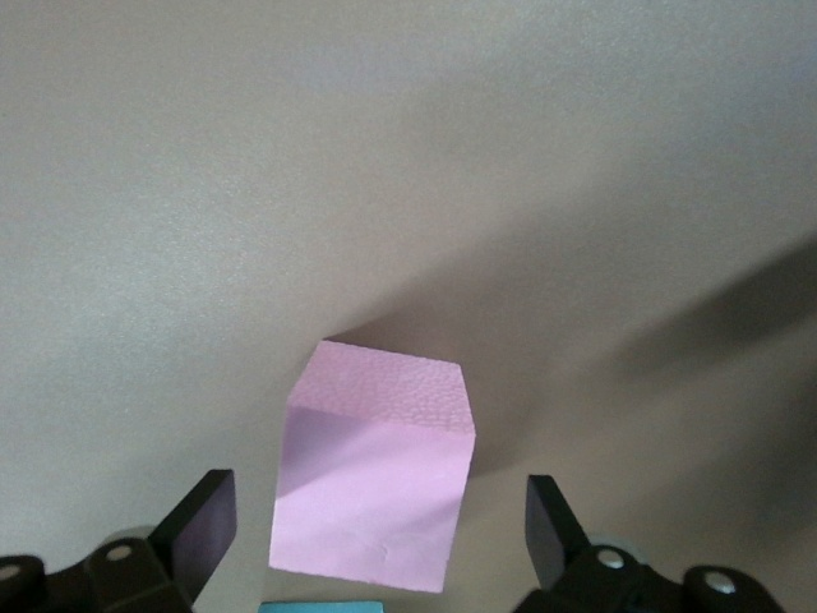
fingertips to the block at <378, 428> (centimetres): 3.2
